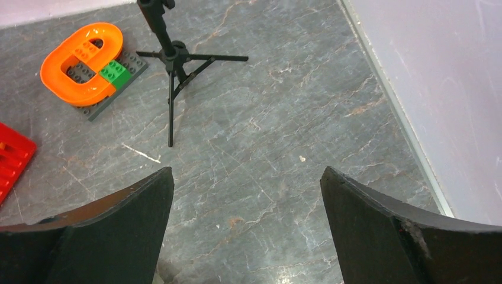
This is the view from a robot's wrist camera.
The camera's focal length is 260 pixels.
Do you need to move left to be aligned with the basket near [16, 155]? (yes/no)
Yes.
What is the depth gap between the gripper fingertips and the basket near [16, 155], along the approach direction only in cm? Digits only.
12.3
